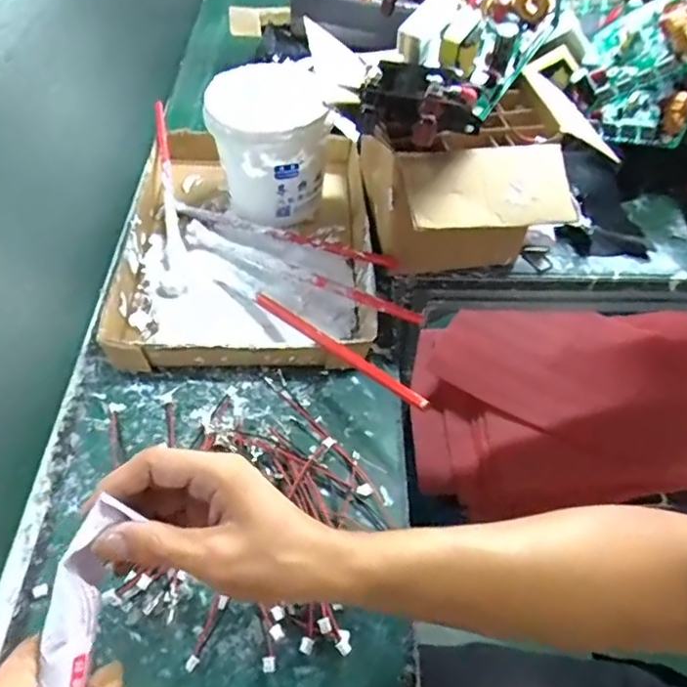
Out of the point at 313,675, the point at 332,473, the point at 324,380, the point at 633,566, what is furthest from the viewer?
the point at 324,380

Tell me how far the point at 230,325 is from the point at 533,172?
0.959ft

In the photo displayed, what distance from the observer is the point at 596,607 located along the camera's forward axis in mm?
316

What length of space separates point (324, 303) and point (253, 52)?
438 mm

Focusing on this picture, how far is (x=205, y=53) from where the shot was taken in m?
0.82

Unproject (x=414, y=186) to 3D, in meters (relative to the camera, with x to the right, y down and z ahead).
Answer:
(0.055, -0.122, 0.431)

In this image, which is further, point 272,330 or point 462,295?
point 462,295

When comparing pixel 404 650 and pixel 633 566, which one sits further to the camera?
pixel 404 650

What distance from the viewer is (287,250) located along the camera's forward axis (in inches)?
23.28

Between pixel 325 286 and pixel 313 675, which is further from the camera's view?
pixel 325 286

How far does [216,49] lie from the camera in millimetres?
807

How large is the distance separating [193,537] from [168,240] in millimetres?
373

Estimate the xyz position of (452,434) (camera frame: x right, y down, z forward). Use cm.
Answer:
(19.5, 16.2, 97.9)

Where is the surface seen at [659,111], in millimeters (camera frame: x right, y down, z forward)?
(342, -251, 601)

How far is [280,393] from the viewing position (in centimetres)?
47.2

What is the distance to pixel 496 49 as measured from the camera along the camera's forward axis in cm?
51.1

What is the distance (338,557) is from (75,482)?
24.1cm

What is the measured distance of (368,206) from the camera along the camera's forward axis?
0.58 meters

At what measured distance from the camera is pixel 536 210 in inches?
16.91

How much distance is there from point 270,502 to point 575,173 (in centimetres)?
49.0

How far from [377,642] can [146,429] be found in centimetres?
24.0

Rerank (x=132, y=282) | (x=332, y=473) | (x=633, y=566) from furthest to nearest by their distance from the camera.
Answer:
(x=132, y=282) → (x=332, y=473) → (x=633, y=566)

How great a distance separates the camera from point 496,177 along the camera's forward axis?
0.44m
